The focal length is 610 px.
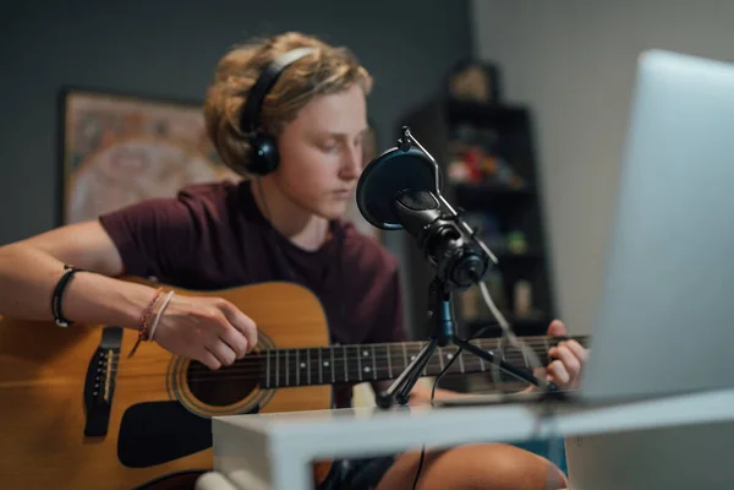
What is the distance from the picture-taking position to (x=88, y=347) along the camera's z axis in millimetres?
1021

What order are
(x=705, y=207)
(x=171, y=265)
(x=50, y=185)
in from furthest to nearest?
(x=50, y=185)
(x=171, y=265)
(x=705, y=207)

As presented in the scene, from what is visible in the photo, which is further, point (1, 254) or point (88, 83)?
point (88, 83)

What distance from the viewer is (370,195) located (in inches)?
28.3

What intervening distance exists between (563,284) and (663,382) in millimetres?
2279

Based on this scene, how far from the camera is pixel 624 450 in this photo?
2.34 feet

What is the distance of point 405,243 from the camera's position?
272 centimetres

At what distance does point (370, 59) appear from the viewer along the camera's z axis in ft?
9.60

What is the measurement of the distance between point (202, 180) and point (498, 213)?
4.57ft

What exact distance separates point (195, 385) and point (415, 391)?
1.41 feet

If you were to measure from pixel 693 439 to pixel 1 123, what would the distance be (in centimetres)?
233

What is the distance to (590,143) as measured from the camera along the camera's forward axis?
2.60m

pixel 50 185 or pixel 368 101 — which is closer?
pixel 50 185

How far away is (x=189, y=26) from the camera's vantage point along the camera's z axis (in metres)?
2.55

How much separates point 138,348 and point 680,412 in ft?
2.75

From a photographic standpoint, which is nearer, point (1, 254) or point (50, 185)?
point (1, 254)

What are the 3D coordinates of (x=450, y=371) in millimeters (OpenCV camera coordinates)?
(147, 221, 1070)

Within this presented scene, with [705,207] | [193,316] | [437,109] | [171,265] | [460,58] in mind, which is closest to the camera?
[705,207]

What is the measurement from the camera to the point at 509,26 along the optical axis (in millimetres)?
3090

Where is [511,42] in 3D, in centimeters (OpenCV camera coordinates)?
(73, -102, 308)

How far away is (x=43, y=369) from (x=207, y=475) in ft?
1.53

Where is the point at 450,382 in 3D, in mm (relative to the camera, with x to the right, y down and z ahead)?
(330, 542, 2410)

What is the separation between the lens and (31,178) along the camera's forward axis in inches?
85.7
